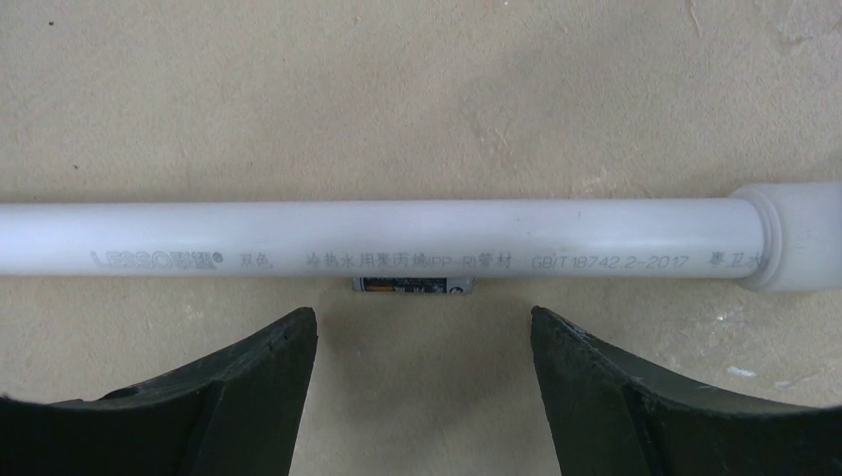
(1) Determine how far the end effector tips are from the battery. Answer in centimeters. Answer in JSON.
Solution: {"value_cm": 1.3}
